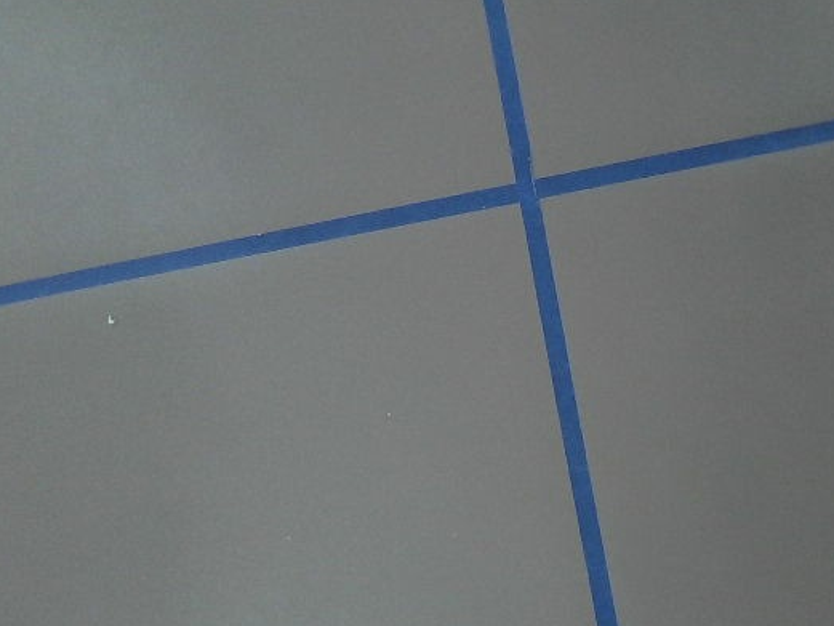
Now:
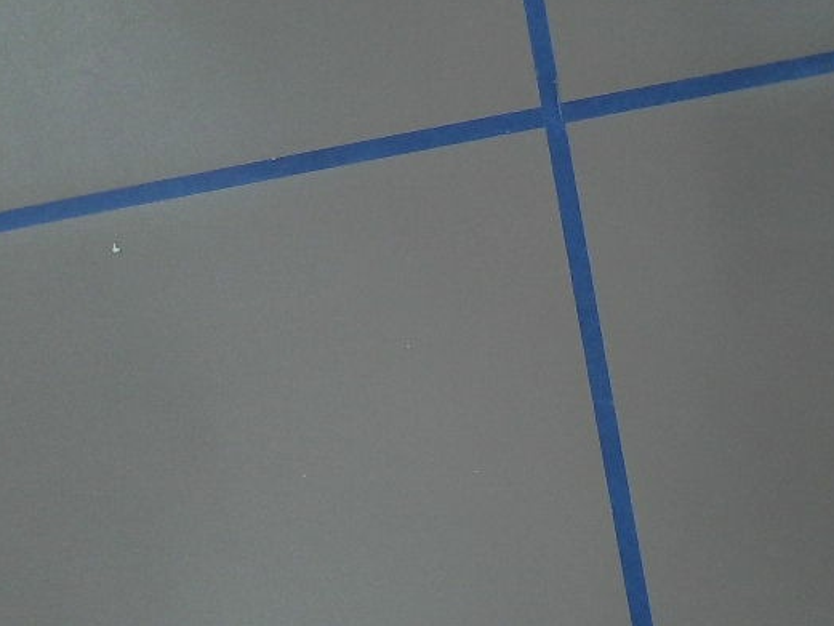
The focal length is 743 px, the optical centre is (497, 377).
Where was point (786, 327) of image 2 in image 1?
[758, 397]
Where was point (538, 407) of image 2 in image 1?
[514, 474]
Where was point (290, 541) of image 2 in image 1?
[276, 603]
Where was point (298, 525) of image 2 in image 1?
[283, 588]
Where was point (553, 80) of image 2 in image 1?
[527, 157]
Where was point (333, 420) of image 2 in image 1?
[317, 486]
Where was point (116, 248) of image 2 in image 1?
[111, 320]
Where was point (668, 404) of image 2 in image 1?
[641, 472]
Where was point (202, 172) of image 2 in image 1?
[192, 247]
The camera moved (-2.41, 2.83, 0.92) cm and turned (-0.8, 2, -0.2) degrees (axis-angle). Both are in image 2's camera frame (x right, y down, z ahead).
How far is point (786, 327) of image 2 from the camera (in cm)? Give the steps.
Match in image 1: (758, 397)
Lens distortion: small
Corrected for the turn = (758, 397) rotated by (0.8, -2, 0.2) degrees = (729, 387)
Parallax in y = 387 - 327 = 60 px
Pixels from centre = 387 - 377 = 10 px
Depth = (focal length · move down - pixels from centre · move ahead) / parallax = (743 · 2.83 - 10 · 0.92) / 60 = (2102.69 - 9.2) / 60 = 2093.49 / 60 = 34.9 cm
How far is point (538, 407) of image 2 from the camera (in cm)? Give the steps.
Match in image 1: (514, 474)
Lens distortion: small
Corrected for the turn = (514, 474) rotated by (0.8, -2, 0.2) degrees = (488, 463)
Parallax in y = 463 - 407 = 56 px
Pixels from centre = 463 - 377 = 86 px
Depth = (focal length · move down - pixels from centre · move ahead) / parallax = (743 · 2.83 - 86 · 0.92) / 56 = (2102.69 - 79.12) / 56 = 2023.57 / 56 = 36.1 cm
